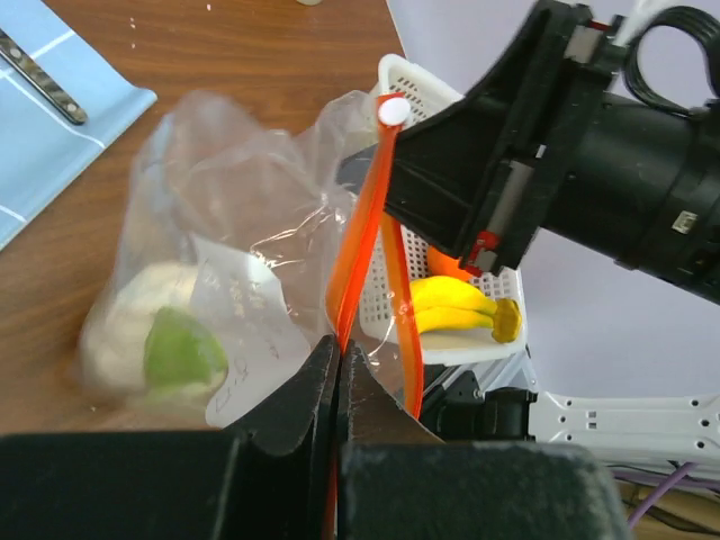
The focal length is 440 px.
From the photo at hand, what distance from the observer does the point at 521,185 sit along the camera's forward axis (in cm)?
16.4

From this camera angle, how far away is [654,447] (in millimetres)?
383

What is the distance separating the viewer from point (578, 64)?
0.14 m

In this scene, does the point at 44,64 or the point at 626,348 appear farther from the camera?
the point at 626,348

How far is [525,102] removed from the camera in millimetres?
158

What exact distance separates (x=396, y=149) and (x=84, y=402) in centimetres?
28.6

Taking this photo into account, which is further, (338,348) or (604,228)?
(604,228)

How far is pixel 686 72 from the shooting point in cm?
54.4

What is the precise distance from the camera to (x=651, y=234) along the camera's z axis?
0.509ft

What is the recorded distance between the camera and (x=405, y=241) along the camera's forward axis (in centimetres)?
60.4

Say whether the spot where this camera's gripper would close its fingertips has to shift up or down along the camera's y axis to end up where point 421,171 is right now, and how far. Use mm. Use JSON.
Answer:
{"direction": "up", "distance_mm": 71}

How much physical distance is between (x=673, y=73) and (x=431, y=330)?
0.45m

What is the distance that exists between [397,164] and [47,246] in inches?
10.63

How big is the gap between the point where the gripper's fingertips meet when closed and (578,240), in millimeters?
104

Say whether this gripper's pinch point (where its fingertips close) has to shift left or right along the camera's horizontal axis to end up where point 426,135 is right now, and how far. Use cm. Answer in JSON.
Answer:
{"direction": "right", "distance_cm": 3.5}

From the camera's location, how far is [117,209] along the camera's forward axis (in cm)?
35.2

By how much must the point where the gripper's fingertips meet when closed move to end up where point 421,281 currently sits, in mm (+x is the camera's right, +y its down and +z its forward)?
(76, -14, 402)

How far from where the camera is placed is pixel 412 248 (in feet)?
2.01

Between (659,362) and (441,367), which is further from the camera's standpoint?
(659,362)

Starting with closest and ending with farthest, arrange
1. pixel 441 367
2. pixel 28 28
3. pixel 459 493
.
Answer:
pixel 459 493 < pixel 28 28 < pixel 441 367

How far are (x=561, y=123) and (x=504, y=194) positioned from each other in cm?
3.2

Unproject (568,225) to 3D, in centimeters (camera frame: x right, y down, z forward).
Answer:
(7.9, -1.9, 17.1)

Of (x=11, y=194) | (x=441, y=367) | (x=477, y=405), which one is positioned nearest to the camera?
(x=11, y=194)

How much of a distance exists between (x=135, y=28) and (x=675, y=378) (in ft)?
2.71

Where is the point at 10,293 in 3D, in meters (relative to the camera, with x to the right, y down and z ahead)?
(-0.242, 0.013, 0.294)

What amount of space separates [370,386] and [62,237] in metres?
0.32

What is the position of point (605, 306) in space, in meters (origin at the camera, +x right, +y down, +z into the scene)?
(0.381, 0.053, 0.694)
